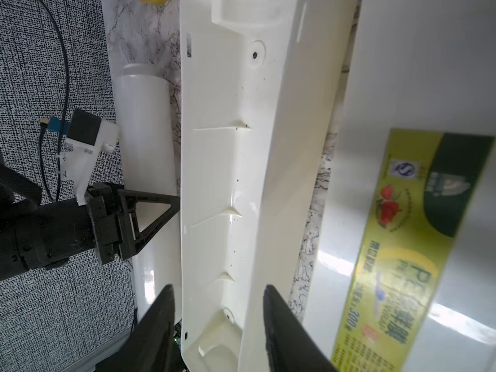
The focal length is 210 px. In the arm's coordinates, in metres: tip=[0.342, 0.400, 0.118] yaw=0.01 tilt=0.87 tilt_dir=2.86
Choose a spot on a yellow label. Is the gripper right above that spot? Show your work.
Yellow label: at (432, 164)
Where the gripper would land: (321, 231)
Error right in the image ≈ 0.054 m
Error up in the image ≈ 0.058 m
Image right, in the arm's axes = (cos(yaw), sin(yaw)) = (cos(0.01), sin(0.01)) = (1.000, 0.010)
Image up, in the arm's axes = (-sin(yaw), cos(yaw)) = (-0.010, 1.000)
Move = error right * image right + error up * image up = 0.054 * (1.000, 0.010) + 0.058 * (-0.010, 1.000) = (0.053, 0.059) m
Target = tip + move = (0.342, 0.400) + (0.053, 0.059) = (0.395, 0.459) m
Distance to move = sqrt(0.053^2 + 0.059^2) = 0.079 m
Lined up (within 0.02 m)? 0.079 >= 0.02, so no
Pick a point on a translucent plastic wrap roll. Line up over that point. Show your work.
Translucent plastic wrap roll: at (141, 90)
Where the gripper would land: (321, 231)
Error right in the image ≈ -0.202 m
Error up in the image ≈ 0.110 m
Image right, in the arm's axes = (cos(yaw), sin(yaw)) = (cos(0.01), sin(0.01)) = (1.000, 0.010)
Image up, in the arm's axes = (-sin(yaw), cos(yaw)) = (-0.010, 1.000)
Move = error right * image right + error up * image up = -0.202 * (1.000, 0.010) + 0.110 * (-0.010, 1.000) = (-0.203, 0.108) m
Target = tip + move = (0.342, 0.400) + (-0.203, 0.108) = (0.139, 0.508) m
Distance to move = sqrt((-0.203)^2 + 0.108^2) = 0.230 m
Lined up to begin with (within 0.02 m)? 0.230 >= 0.02, so no
